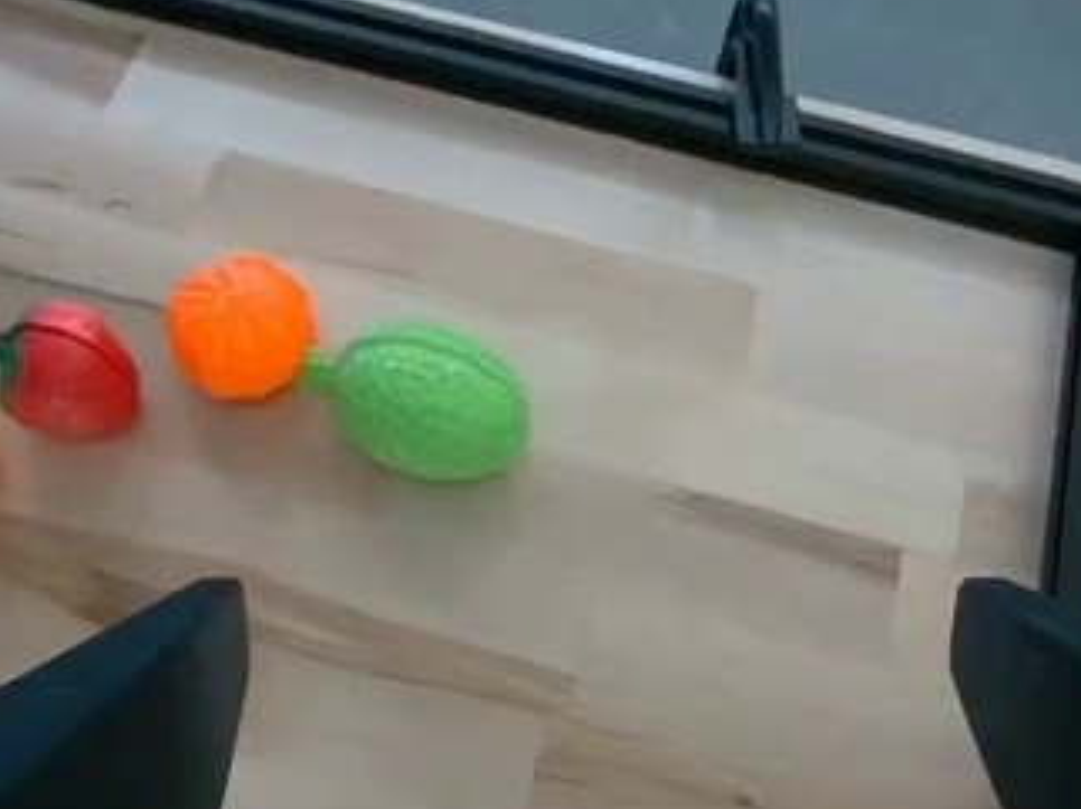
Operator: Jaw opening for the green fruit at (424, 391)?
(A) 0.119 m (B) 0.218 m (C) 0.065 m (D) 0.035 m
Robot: C
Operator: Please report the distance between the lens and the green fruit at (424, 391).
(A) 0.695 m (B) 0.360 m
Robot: B
